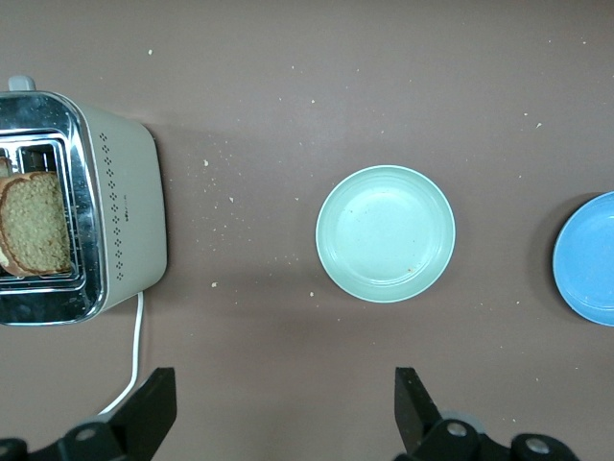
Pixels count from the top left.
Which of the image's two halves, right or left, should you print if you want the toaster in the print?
left

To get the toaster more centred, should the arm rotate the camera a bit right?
no

